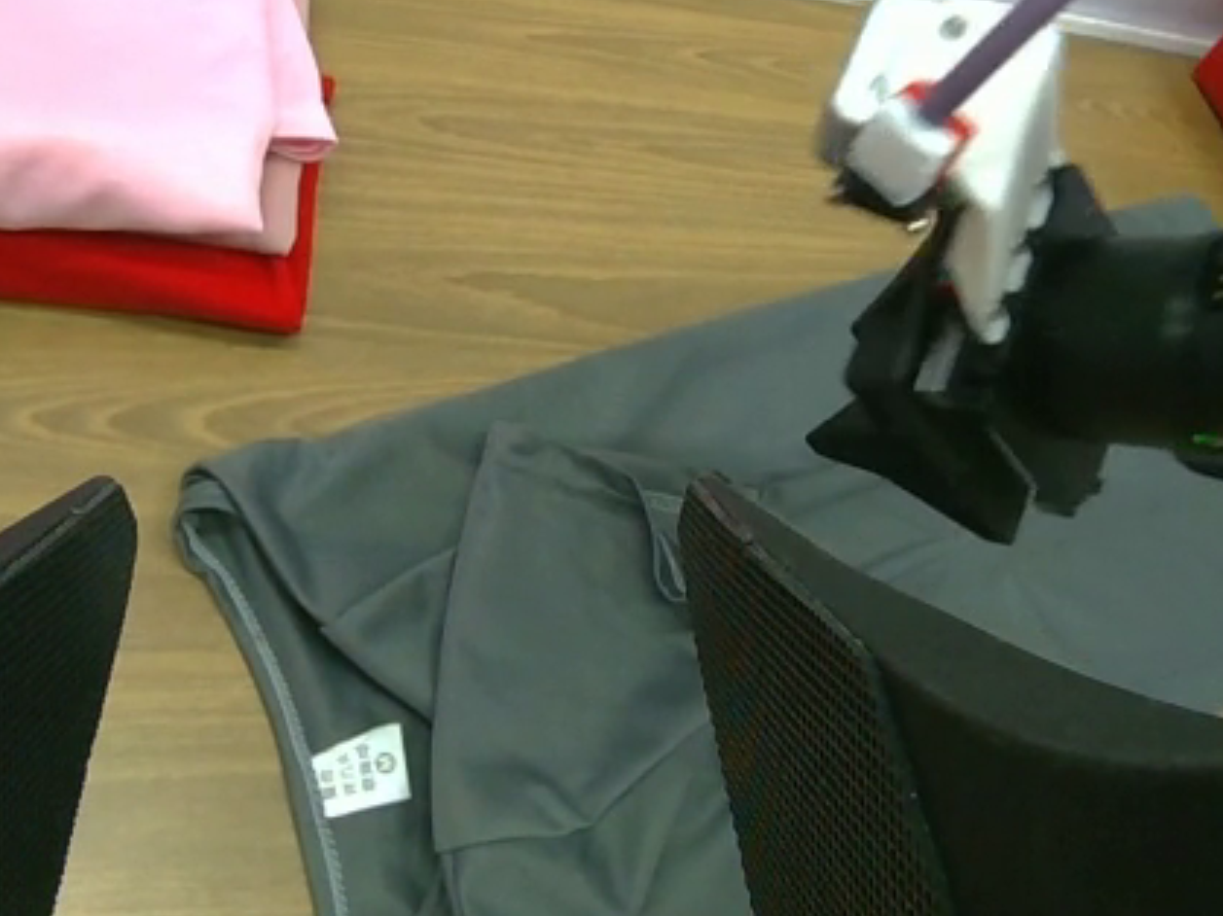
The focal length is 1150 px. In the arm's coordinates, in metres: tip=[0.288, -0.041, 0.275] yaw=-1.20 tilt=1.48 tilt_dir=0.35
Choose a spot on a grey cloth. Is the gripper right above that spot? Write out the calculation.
Grey cloth: pixel (450, 570)
Where the gripper would land: (235, 881)
Offset right in the image: about 0.068 m
Offset up in the image: about 0.108 m
Image right, in the arm's axes = (cos(yaw), sin(yaw)) = (cos(-1.20), sin(-1.20)) = (0.362, -0.932)
Image up, in the arm's axes = (-sin(yaw), cos(yaw)) = (0.932, 0.362)
Move = offset right * image right + offset up * image up = 0.068 * (0.362, -0.932) + 0.108 * (0.932, 0.362) = (0.125, -0.024) m
Target = tip + move = (0.288, -0.041) + (0.125, -0.024) = (0.413, -0.065) m
Distance to move = sqrt(0.125^2 + (-0.024)^2) = 0.127 m
Lined up (within 0.02 m)? 0.127 >= 0.02, so no
